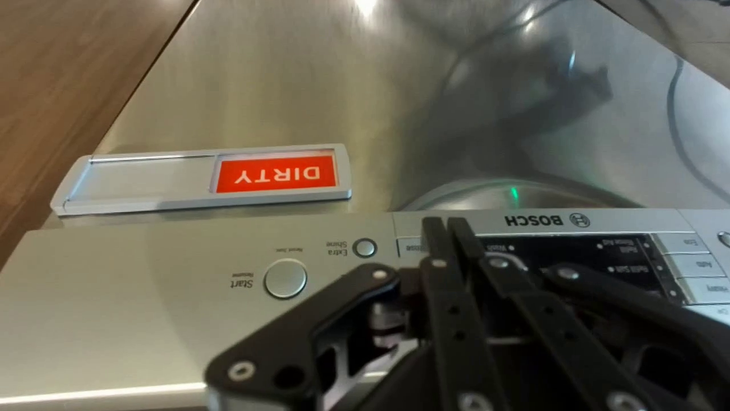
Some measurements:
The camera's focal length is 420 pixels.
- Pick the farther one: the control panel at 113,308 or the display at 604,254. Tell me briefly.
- The display is deeper.
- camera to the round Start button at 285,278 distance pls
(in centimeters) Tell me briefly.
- 20.7cm from the camera.
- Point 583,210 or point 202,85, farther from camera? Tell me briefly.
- I'd go with point 202,85.
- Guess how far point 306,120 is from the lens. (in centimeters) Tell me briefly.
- The depth is 32.9cm.
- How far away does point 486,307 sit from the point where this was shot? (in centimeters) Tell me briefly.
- It's 12.0cm away.
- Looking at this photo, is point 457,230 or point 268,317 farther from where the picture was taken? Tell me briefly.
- Point 268,317.
